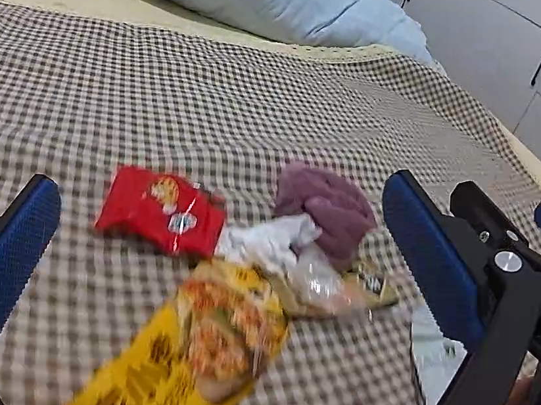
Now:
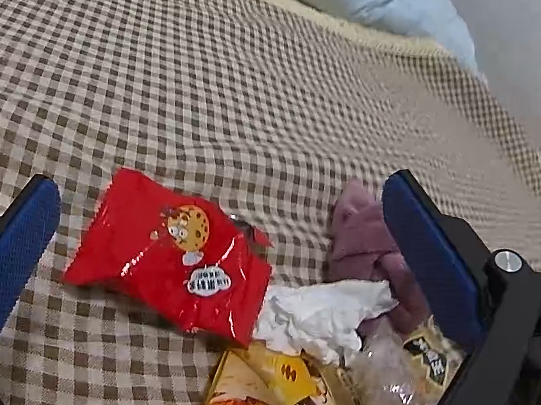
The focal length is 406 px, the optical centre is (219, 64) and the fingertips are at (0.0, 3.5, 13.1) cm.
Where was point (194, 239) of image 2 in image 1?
[169, 197]
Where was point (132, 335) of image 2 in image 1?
[139, 261]
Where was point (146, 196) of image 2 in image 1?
[137, 176]
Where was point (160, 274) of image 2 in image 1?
[150, 218]
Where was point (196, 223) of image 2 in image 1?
[169, 187]
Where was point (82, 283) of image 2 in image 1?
[104, 229]
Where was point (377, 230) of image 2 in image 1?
[302, 183]
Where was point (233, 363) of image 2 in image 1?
[201, 267]
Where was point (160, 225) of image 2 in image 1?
[147, 189]
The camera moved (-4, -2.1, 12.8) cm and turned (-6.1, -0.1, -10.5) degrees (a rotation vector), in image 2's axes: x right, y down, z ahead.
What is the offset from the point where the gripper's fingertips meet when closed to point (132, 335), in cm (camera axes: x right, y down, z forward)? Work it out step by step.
In image 1: (139, 261)
Lens distortion: too large to triangulate
Depth ≈ 14.5 cm
Right of the camera ≈ -3.8 cm
Down from the camera ≈ 11.8 cm
From the fingertips = (right, down, depth) - fingertips = (-3.8, 11.8, 14.5) - (0.0, 3.5, 13.1) = (-3.8, 8.3, 1.4) cm
Between the fingers? no
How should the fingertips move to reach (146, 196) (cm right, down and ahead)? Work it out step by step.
In image 1: (137, 176)
Lens distortion: small
With the camera's turn undone = (137, 176) rotated by (6.1, 0.1, 10.5) degrees = (125, 115)
Parallax in y = 115 - 196 = -81 px
Pixels from centre = 115 - 64 = 51 px
Depth = (focal length × move down - pixels from centre × move ahead) / parallax = (406 × (-2.1) - 51 × 12.8) / (-81) = (-852.6 - 652.8) / (-81) = -1505.4 / (-81) = 18.6 cm
Right of the camera ≈ -3.5 cm
Down from the camera ≈ 6.4 cm
From the fingertips = (right, down, depth) - fingertips = (-3.5, 6.4, 18.6) - (0.0, 3.5, 13.1) = (-3.5, 2.9, 5.5) cm
Between the fingers? no
